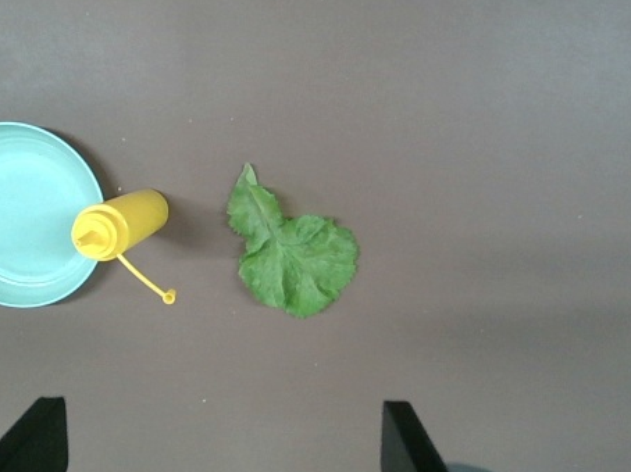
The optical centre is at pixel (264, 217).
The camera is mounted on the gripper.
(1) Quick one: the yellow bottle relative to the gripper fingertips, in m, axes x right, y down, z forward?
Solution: [-0.106, -0.054, 0.275]
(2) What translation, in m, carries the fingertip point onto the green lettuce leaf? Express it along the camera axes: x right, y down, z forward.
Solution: [0.037, -0.027, 0.398]
